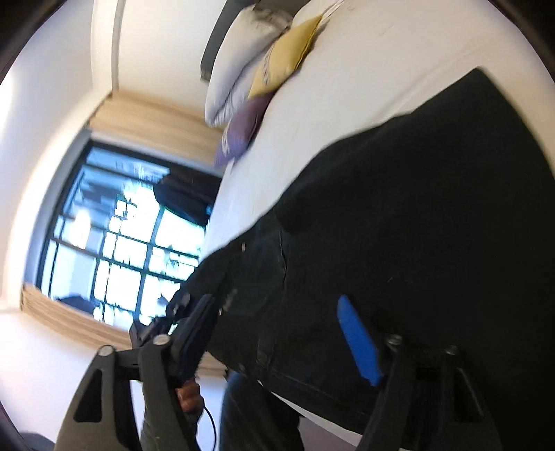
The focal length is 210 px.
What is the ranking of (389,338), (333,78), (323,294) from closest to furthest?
(389,338)
(323,294)
(333,78)

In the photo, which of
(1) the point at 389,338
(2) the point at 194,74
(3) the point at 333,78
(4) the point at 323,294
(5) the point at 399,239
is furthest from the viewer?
(2) the point at 194,74

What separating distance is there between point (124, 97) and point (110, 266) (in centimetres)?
235.1

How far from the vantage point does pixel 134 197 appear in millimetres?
2377

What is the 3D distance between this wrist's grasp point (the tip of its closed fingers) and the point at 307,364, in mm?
93

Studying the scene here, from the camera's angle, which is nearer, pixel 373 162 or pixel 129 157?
pixel 373 162

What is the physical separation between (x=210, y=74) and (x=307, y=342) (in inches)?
94.04

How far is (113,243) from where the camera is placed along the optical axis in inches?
90.87

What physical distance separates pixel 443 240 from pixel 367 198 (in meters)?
0.075

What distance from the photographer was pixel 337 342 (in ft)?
0.502

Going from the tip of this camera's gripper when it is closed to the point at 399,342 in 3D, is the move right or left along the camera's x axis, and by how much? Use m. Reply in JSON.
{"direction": "right", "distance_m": 0.052}

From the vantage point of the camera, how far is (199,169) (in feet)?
6.769

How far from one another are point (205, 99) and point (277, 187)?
2337mm

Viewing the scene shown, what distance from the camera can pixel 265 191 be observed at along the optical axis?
43.9 cm

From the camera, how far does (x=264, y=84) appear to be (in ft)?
2.222

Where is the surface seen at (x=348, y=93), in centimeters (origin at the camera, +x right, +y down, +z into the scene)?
(10.5, -21.8, 24.7)

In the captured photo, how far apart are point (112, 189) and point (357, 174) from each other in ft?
10.291

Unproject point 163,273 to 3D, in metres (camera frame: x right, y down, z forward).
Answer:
(-1.543, 0.445, 2.592)

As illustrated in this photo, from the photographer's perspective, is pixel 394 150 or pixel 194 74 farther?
pixel 194 74

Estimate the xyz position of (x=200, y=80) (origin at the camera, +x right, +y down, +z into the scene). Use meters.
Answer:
(-0.820, -1.717, 1.693)

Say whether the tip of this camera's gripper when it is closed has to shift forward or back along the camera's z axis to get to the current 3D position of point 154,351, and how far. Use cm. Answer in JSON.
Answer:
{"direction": "back", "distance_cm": 6.4}

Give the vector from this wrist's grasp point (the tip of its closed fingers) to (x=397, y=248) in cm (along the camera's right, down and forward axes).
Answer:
(8.2, -3.1, 0.2)

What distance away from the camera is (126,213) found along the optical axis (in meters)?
2.352

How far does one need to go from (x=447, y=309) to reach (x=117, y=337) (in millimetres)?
2006

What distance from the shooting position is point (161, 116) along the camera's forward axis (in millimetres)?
1920

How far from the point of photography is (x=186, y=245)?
2.698 meters

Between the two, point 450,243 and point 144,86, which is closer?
point 450,243
